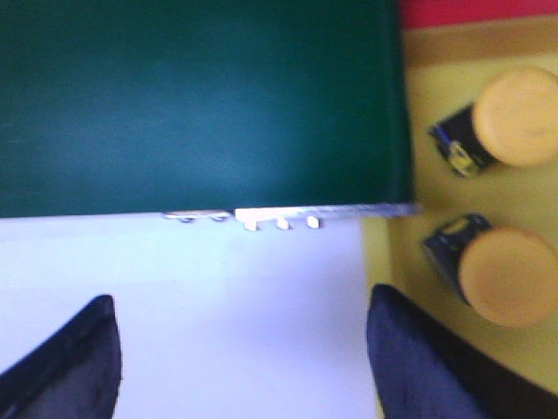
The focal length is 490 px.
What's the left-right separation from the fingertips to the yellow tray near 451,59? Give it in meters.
Right: 0.112 meters
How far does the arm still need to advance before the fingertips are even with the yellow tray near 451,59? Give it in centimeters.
Approximately 17.9 centimeters
